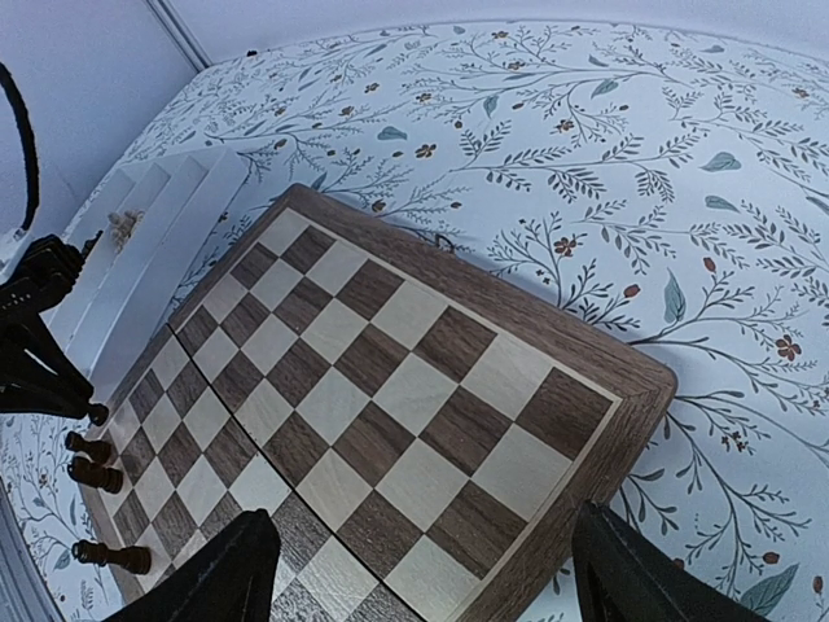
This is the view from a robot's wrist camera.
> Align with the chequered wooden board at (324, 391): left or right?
left
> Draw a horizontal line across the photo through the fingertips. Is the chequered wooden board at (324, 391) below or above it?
above
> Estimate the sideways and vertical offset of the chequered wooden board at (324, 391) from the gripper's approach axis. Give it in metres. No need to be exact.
left 0.05, down 0.04
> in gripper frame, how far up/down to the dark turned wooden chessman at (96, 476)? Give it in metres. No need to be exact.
down 0.10
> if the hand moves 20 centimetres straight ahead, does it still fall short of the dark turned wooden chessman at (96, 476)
no
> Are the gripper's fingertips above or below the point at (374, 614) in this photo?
above
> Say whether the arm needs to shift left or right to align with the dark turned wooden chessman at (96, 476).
left
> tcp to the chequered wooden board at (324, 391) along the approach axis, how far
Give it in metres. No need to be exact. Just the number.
0.11
